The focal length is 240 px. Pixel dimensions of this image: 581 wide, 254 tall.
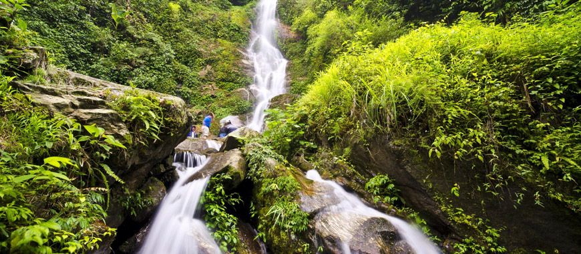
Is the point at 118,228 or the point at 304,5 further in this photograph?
the point at 304,5

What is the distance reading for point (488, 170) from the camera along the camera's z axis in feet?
11.3

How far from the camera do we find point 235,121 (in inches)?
452

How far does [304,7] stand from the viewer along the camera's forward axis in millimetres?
18016

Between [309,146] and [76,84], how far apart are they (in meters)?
4.36

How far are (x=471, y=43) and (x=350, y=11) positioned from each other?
8925 millimetres

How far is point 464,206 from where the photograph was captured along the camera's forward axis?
3.58 m

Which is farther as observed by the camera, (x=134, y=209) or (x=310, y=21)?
(x=310, y=21)

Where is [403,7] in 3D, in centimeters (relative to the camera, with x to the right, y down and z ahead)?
(440, -466, 946)

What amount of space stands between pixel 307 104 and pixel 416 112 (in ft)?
8.21

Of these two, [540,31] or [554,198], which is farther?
[540,31]

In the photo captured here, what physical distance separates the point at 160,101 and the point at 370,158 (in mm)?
3660

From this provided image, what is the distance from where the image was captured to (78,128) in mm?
2760

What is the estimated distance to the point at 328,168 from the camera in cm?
486

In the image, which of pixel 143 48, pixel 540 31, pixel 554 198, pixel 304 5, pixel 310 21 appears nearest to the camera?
pixel 554 198

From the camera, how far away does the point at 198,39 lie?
14.5m

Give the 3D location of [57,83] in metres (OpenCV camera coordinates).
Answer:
(-3.46, -0.64, 3.60)

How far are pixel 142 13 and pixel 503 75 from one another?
15546mm

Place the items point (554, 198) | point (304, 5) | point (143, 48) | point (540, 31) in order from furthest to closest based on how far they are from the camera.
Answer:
point (304, 5), point (143, 48), point (540, 31), point (554, 198)

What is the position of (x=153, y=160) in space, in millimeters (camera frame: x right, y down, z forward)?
(-2265, 546, 3998)

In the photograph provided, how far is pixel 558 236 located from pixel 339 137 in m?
3.25

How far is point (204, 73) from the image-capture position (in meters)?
13.3

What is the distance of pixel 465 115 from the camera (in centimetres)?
355
